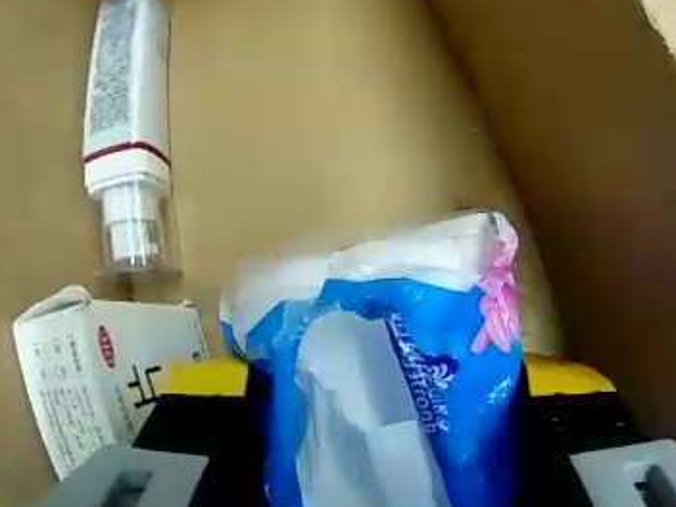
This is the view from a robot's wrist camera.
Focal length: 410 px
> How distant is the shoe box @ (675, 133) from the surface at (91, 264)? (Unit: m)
0.164 metres
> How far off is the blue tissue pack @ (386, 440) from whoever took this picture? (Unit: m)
0.073 metres
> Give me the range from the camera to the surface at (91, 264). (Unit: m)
0.122 metres
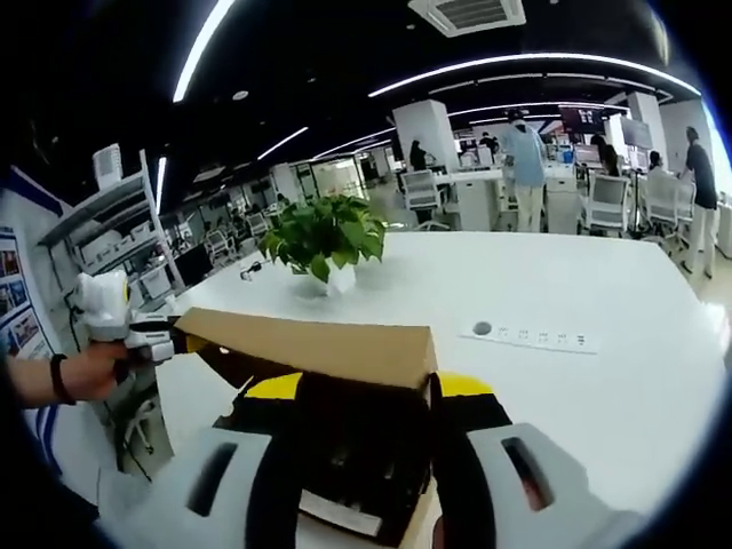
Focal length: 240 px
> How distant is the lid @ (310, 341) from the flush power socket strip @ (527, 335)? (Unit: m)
0.421 metres
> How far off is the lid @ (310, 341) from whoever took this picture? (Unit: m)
0.133 metres
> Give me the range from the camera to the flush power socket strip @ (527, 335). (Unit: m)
0.372 metres
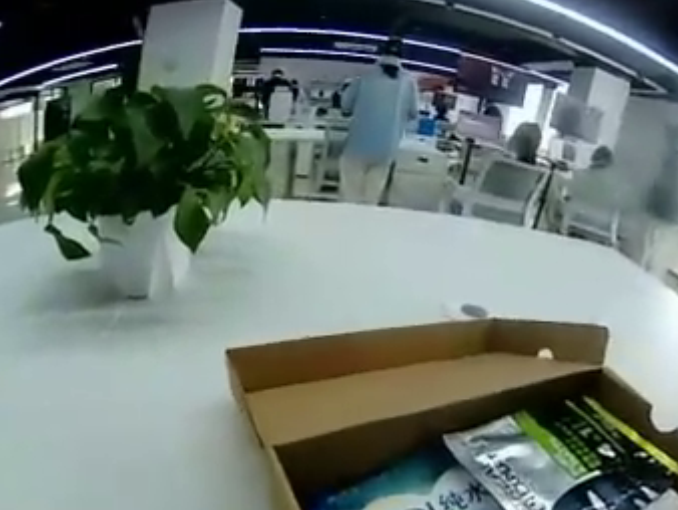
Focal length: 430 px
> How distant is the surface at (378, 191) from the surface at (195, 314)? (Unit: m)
2.498 metres
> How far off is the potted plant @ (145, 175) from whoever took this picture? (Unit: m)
0.465 metres
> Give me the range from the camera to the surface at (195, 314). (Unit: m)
0.528 metres
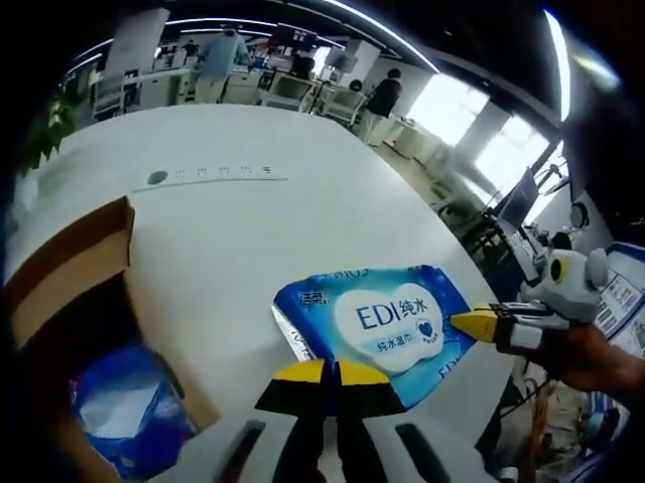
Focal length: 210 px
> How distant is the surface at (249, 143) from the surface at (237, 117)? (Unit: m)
0.232 metres
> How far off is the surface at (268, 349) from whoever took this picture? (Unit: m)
0.188 metres
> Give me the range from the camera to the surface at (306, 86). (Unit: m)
1.564 metres
